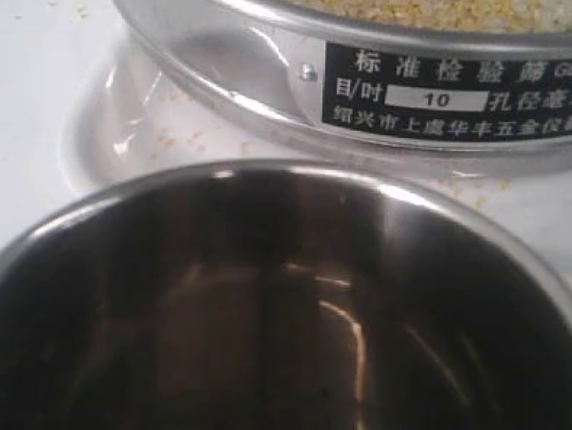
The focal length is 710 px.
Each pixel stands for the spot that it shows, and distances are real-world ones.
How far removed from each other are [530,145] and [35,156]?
12.7 cm

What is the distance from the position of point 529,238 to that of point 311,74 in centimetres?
6.5

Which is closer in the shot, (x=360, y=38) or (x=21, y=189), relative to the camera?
(x=360, y=38)

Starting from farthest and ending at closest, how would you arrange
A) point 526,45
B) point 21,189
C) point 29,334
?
1. point 21,189
2. point 526,45
3. point 29,334

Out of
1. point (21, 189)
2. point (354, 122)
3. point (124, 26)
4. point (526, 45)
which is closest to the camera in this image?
point (526, 45)

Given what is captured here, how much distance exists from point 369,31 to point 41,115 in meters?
0.109

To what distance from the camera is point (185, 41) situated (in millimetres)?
167

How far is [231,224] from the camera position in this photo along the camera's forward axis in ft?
0.339

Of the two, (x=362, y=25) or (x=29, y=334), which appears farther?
(x=362, y=25)

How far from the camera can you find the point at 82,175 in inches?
7.09

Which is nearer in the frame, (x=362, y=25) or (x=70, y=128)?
(x=362, y=25)

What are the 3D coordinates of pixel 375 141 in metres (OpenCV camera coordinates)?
(0.020, -0.017, 0.164)

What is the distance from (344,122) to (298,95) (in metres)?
0.012

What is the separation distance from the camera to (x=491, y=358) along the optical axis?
0.098 meters

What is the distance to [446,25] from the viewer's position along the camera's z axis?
186 millimetres

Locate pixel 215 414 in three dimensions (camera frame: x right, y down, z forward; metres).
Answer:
(-0.012, 0.034, 0.121)

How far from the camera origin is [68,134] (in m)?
0.189

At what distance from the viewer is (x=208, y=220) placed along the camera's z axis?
0.102 metres

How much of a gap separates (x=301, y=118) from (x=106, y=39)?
8.7 cm

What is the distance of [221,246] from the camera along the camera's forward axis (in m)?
0.105

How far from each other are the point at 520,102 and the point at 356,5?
59mm

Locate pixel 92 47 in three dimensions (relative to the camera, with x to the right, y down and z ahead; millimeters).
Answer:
(-60, -52, 219)

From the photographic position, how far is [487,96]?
0.148 metres
